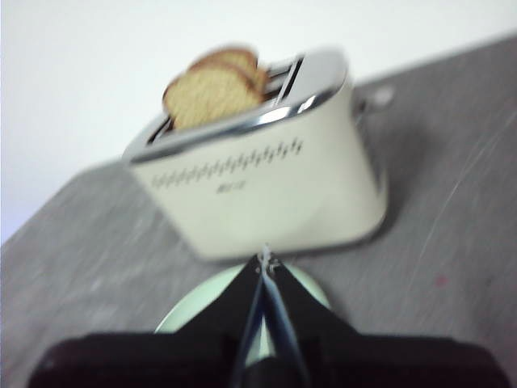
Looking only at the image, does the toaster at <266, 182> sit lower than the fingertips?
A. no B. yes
A
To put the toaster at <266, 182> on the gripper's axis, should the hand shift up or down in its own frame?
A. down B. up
A
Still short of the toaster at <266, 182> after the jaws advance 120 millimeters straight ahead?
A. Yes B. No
A
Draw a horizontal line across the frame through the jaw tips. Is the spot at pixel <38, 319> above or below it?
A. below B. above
A
